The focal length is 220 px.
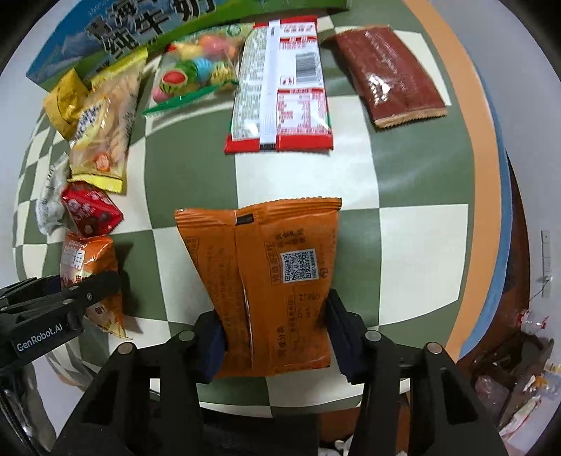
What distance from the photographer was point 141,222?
13.3 cm

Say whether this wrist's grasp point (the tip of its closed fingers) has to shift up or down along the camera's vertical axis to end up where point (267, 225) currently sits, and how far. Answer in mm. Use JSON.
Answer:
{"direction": "up", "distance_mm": 41}

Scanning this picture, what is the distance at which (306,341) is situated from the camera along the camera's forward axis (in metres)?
0.102

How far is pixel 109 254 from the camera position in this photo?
4.73 inches

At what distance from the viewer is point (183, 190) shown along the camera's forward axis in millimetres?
126

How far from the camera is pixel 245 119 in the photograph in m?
0.119

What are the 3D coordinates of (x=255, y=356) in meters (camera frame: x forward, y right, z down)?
(0.100, -0.012, 0.061)

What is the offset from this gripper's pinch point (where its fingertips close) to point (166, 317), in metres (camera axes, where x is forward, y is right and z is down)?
(0.002, -0.081, 0.020)

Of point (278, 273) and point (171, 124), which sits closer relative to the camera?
point (278, 273)

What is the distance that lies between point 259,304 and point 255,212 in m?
0.041

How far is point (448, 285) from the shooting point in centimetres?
12.4

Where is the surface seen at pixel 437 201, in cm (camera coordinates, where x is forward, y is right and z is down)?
(11.8, 10.8, -2.4)

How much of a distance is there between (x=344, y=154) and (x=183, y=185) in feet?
0.332

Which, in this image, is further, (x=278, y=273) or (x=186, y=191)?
(x=186, y=191)

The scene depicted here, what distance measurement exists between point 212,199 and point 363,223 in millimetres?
90

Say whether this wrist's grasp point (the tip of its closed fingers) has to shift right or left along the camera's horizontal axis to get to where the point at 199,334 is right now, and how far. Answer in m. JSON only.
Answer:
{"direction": "left", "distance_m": 0.034}

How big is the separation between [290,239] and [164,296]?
0.102 metres

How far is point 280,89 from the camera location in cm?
11.5

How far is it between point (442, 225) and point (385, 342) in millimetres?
103

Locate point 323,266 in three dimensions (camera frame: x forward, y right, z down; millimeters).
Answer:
(94, 19, 13)

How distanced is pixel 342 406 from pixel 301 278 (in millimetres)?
126

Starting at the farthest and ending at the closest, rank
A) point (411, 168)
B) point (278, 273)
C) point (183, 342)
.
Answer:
point (411, 168) → point (278, 273) → point (183, 342)

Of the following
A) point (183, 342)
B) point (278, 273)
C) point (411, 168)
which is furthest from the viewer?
point (411, 168)

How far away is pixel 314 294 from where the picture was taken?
0.097 m

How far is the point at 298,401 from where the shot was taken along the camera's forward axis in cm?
12.7

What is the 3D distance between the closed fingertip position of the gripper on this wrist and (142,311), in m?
0.105
